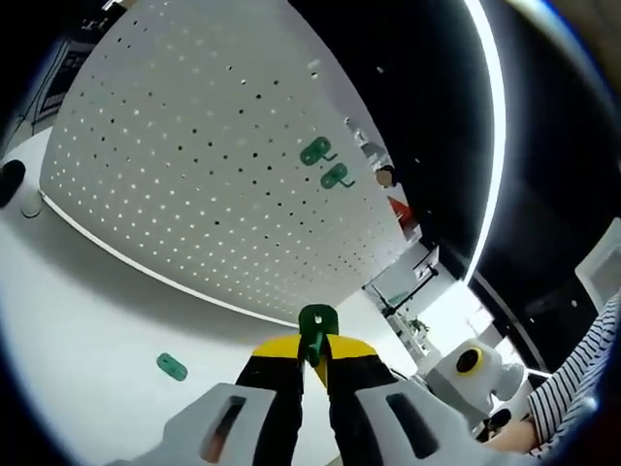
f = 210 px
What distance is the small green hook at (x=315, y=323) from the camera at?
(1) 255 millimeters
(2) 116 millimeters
2
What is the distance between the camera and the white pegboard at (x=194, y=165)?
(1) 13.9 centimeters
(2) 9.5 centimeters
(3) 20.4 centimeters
3
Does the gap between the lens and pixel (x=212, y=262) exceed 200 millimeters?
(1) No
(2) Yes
2
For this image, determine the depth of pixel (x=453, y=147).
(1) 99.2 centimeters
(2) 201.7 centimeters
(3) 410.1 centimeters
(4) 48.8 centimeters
2
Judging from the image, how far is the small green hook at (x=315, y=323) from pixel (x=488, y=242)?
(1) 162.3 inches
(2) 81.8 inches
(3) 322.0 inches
1
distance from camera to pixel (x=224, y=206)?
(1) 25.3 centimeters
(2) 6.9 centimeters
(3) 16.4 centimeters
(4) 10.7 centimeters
1
